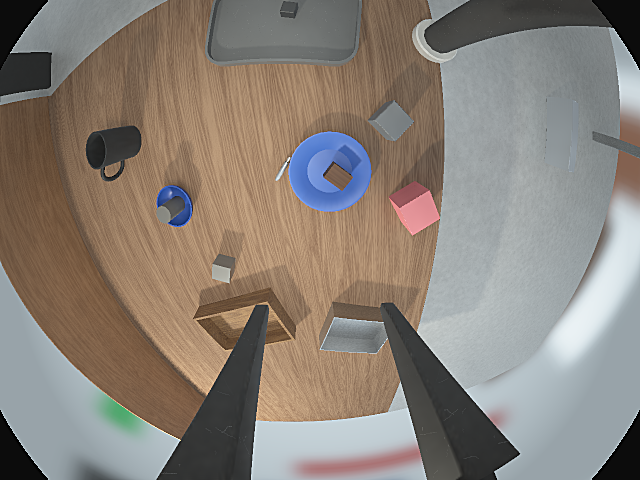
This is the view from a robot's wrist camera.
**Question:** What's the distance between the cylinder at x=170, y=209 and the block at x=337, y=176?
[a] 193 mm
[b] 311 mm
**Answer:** b

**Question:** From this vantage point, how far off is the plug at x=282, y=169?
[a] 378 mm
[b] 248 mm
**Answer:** a

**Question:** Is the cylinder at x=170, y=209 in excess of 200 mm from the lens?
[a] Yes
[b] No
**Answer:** a

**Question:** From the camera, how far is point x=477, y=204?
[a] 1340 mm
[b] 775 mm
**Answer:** a

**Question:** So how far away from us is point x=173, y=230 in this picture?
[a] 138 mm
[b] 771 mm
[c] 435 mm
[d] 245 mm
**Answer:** c

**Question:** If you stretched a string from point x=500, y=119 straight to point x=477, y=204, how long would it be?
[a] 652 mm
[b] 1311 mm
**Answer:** a

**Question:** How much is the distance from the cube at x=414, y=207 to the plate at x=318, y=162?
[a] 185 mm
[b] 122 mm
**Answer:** a

